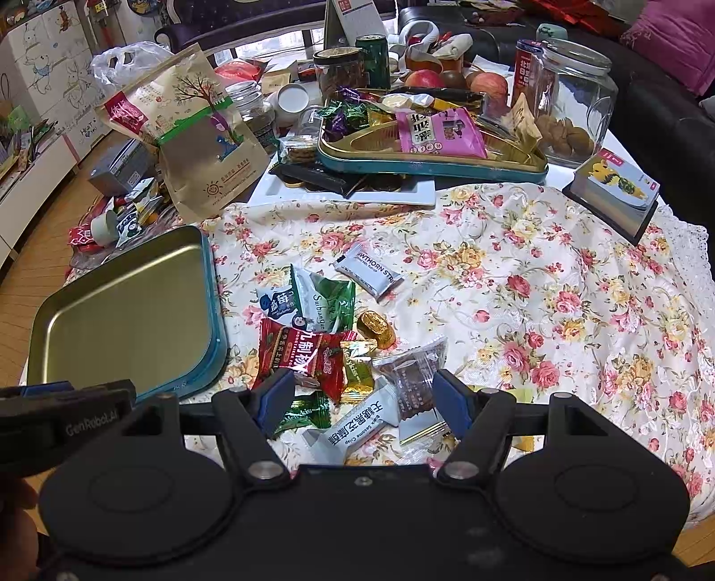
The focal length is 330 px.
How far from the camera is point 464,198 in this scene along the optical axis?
0.357 metres

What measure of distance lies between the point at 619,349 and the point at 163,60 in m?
0.675

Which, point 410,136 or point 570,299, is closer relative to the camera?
point 570,299

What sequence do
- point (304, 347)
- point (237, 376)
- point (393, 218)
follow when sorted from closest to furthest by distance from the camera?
point (304, 347) < point (237, 376) < point (393, 218)

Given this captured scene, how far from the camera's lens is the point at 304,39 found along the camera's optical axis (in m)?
2.043

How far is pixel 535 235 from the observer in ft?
1.088

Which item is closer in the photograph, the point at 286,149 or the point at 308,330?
the point at 308,330

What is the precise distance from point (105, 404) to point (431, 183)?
1.218ft

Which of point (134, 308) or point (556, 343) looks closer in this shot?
point (556, 343)

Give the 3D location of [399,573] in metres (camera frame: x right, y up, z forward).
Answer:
(0.005, -0.039, 0.034)

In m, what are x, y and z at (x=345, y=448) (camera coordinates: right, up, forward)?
(-0.014, -0.108, 0.214)

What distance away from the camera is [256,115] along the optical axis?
1.396 ft

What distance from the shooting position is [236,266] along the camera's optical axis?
0.349 meters

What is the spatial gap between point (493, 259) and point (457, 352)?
113 mm

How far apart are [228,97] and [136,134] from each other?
14.3cm

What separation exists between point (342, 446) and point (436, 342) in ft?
0.366

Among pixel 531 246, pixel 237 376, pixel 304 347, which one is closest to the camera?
pixel 304 347

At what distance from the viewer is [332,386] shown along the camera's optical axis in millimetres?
247

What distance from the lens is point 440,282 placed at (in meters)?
0.309

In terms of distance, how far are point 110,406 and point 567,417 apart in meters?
0.165

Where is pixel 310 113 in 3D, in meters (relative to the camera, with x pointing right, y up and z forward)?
(-0.083, 0.271, 0.445)

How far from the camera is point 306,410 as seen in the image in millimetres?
241

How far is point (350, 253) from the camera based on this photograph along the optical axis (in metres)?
0.332
